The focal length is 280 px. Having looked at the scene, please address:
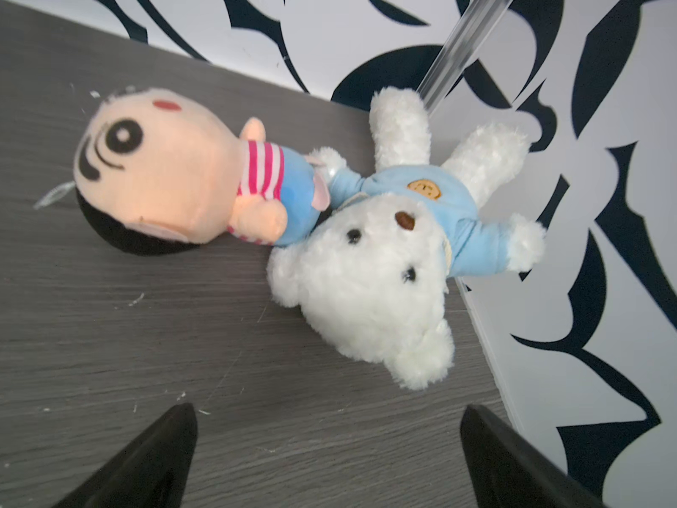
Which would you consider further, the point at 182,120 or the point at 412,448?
the point at 412,448

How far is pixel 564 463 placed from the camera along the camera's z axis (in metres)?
0.299

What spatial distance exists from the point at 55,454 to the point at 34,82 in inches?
11.68

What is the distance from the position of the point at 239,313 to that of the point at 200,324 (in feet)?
0.093

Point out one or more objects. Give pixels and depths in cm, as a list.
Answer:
- white teddy bear (365, 281): 18.6 cm
- plush doll (172, 176): 15.8 cm

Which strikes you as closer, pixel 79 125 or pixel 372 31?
pixel 79 125

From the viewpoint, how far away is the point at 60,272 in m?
0.190

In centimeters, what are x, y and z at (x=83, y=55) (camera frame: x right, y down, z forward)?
(-26.6, -19.4, 29.4)

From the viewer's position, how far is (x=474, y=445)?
8.5 cm

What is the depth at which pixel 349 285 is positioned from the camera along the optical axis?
18.9 cm

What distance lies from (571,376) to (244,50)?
549 mm

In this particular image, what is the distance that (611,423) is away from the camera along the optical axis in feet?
0.899

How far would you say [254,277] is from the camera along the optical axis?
0.242m

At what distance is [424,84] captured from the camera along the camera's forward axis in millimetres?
489

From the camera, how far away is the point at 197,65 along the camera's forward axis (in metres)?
0.356

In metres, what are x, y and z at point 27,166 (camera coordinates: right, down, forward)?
(-0.240, -0.063, 0.215)

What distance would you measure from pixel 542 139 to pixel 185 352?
1.390 ft

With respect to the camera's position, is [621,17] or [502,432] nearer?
[502,432]
